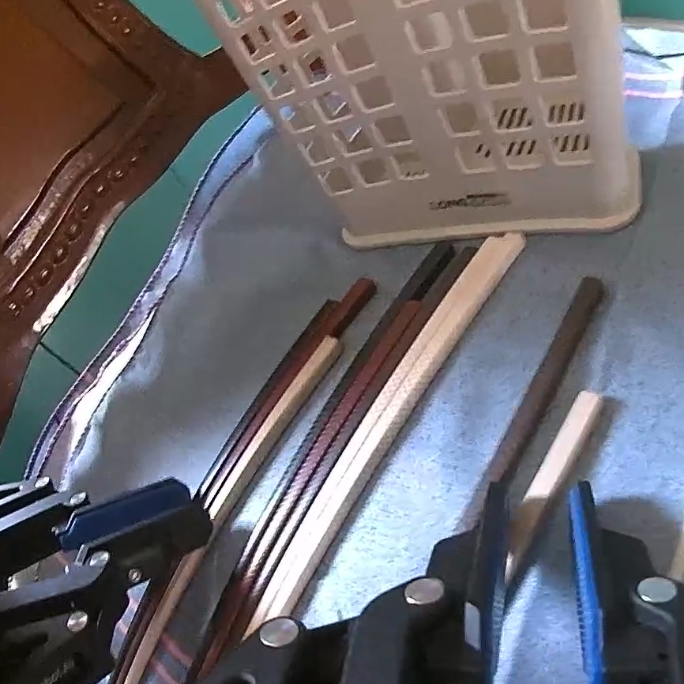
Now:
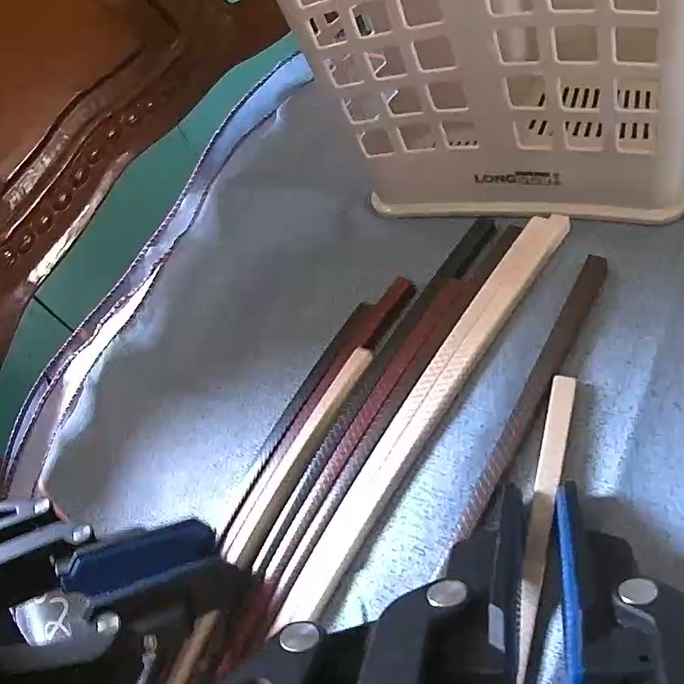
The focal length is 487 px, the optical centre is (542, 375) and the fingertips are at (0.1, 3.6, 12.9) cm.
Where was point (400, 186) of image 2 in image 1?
[364, 219]
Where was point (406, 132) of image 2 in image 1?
[363, 167]
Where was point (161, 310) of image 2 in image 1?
[157, 351]
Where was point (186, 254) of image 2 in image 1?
[177, 297]
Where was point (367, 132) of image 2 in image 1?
[329, 171]
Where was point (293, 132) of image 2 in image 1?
[270, 174]
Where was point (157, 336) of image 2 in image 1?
[155, 376]
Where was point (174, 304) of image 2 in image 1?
[169, 345]
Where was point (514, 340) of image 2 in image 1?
[468, 355]
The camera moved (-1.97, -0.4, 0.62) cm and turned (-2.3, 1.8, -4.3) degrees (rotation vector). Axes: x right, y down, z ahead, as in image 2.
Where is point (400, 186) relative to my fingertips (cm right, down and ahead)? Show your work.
Match in image 1: (364, 219)
Lens distortion: too large to triangulate
Depth ≈ 18.4 cm
Right of the camera ≈ -5.9 cm
Down from the camera ≈ -7.8 cm
From the fingertips = (right, down, depth) - fingertips = (-5.9, -7.8, 18.4) - (0.1, 3.6, 12.9) = (-6.0, -11.4, 5.5) cm
If I closed now, would that point be between the fingertips? no
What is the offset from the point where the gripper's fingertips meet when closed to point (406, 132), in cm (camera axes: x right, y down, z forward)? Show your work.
Match in image 1: (363, 167)
Lens distortion: too large to triangulate
Depth ≈ 15.9 cm
Right of the camera ≈ -5.0 cm
Down from the camera ≈ -9.0 cm
From the fingertips = (right, down, depth) - fingertips = (-5.0, -9.0, 15.9) - (0.1, 3.6, 12.9) = (-5.1, -12.6, 3.0) cm
If I closed now, would that point be between the fingertips? no
